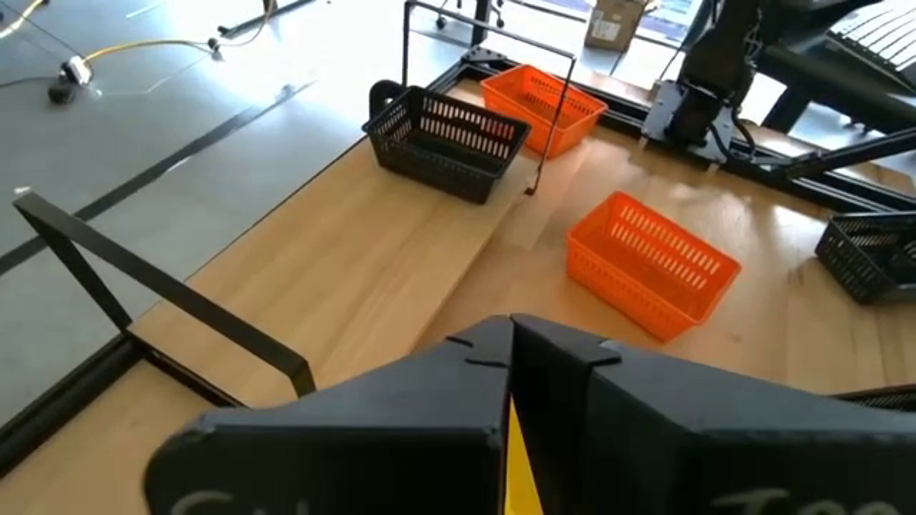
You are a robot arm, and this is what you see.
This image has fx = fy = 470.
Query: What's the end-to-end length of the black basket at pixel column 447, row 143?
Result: roughly 6.5 inches
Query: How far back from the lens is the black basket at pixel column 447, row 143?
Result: roughly 22.5 inches
